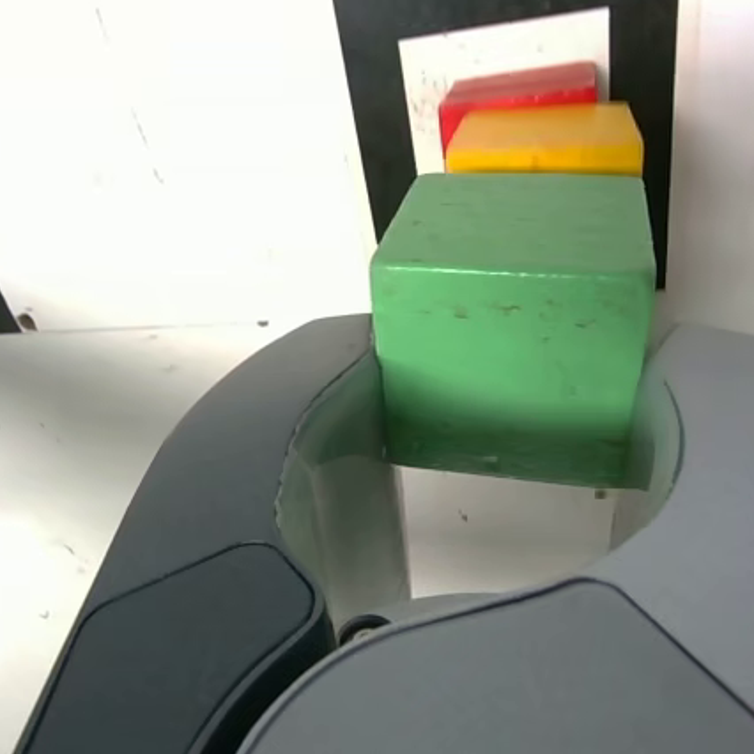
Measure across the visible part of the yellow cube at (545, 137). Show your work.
True size ≈ 4.1 cm
Endpoints: (452, 136), (641, 140)
Size in pixels = √((641 − 452)² + (140 − 136)²) = 189 px
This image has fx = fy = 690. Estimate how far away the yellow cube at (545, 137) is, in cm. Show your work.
Distance from the camera = focal length × true size ÷ size in pixels = 690 × 4.1 ÷ 189 = 15.0 cm
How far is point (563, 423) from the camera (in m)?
0.104
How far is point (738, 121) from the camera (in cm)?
20.2
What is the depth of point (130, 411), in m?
0.317
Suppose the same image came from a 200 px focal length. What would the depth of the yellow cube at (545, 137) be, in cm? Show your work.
Distance from the camera = focal length × true size ÷ size in pixels = 200 × 4.1 ÷ 189 = 4.3 cm
